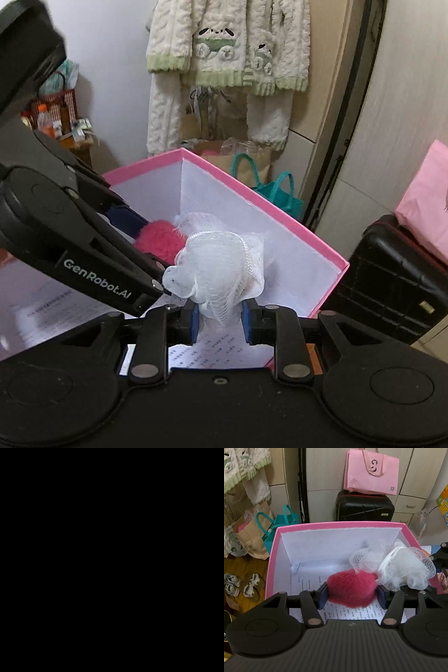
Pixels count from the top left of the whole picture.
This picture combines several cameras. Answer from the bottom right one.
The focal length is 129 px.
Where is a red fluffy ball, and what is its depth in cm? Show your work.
Position in the image: (351, 587)
Opposite edges: (327, 586), (375, 590)
Span in pixels = √((375 − 327)² + (590 − 586)²) = 48 px
Physical span ≈ 5.3 cm
Depth = focal length × physical span ÷ span in pixels = 129 × 5.3 ÷ 48 = 14.2 cm
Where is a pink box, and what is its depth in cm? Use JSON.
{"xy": [271, 558], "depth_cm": 12.7}
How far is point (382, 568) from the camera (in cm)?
12.7
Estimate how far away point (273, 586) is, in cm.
12.0
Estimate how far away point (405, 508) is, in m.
1.03
